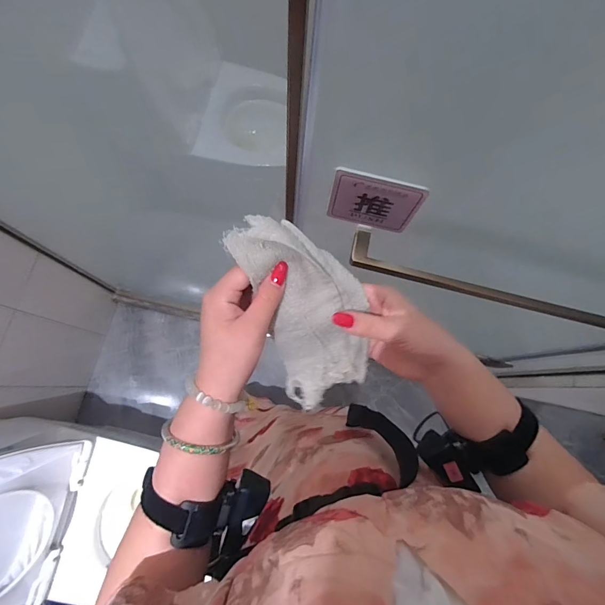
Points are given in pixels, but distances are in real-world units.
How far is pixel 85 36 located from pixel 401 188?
92.5 cm

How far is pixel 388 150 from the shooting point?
2.901 ft

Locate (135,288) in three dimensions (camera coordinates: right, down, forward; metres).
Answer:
(-0.624, -0.051, 1.373)

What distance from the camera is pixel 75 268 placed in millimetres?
1154

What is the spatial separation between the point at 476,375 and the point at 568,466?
0.387 ft

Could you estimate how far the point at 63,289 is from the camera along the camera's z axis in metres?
1.116

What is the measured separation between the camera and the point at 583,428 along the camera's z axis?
1.425 m

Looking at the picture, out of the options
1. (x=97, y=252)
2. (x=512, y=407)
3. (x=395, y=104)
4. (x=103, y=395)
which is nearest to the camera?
(x=512, y=407)

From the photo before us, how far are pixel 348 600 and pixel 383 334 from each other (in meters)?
0.184

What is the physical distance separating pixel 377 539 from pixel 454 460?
0.168 metres

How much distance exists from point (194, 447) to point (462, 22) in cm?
84.0

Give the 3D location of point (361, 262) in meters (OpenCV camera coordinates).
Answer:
(0.077, -0.052, 0.484)

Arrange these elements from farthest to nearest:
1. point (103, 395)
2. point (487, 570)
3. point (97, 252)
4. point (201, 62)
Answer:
point (103, 395), point (97, 252), point (201, 62), point (487, 570)

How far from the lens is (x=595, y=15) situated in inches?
21.78

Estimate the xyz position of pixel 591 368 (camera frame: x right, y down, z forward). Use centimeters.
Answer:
(72.8, 16.7, 92.9)

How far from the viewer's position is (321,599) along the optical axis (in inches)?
7.58

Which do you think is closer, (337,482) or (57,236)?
(337,482)

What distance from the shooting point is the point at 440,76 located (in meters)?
0.759

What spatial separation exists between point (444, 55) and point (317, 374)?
2.379 ft

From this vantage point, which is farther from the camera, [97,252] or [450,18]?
[97,252]

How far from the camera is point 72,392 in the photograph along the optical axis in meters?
1.255

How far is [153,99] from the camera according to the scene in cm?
103.3

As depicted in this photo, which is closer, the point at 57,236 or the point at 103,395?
the point at 57,236
